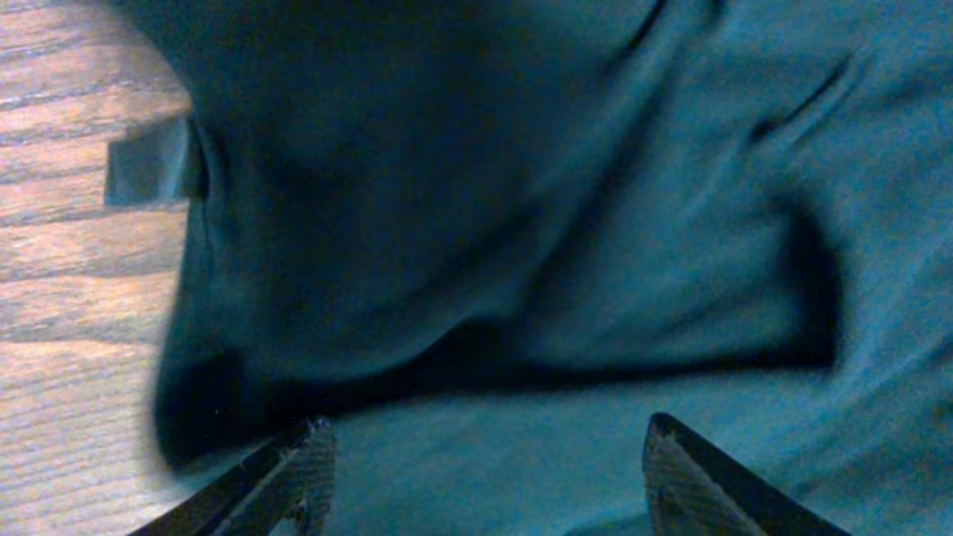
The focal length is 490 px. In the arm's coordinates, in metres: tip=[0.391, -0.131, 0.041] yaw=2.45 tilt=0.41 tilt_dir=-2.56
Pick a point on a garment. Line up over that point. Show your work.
Garment: at (571, 215)
Spot straight below the gripper: (455, 370)
Error right in the image ≈ 0.034 m
Error up in the image ≈ 0.046 m
Image right, in the arm's axes = (cos(yaw), sin(yaw)) = (cos(2.45), sin(2.45)) = (-0.770, 0.638)
Image up, in the arm's axes = (-sin(yaw), cos(yaw)) = (-0.638, -0.770)
Move = error right × image right + error up × image up = 0.034 × (-0.770, 0.638) + 0.046 × (-0.638, -0.770) = (-0.056, -0.014) m
New position = tip + move = (0.391, -0.131) + (-0.056, -0.014) = (0.335, -0.145) m
Distance to move = √((-0.056)² + (-0.014)²) = 0.058 m
Lined up before moving (within 0.02 m)? 0.058 ≥ 0.02, so no
